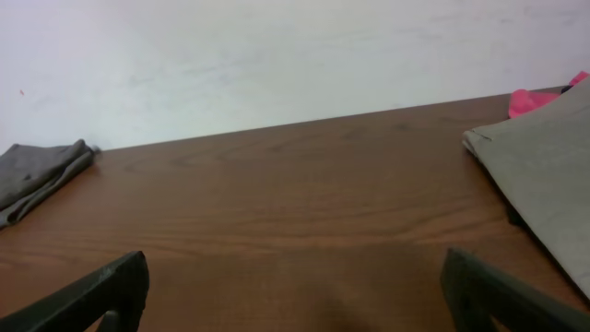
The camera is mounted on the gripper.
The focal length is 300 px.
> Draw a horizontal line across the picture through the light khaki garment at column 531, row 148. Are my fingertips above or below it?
below
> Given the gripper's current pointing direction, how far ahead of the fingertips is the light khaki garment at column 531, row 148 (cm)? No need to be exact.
around 25 centimetres
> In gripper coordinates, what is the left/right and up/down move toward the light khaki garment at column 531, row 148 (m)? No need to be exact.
right by 0.27 metres, then down by 0.05 metres
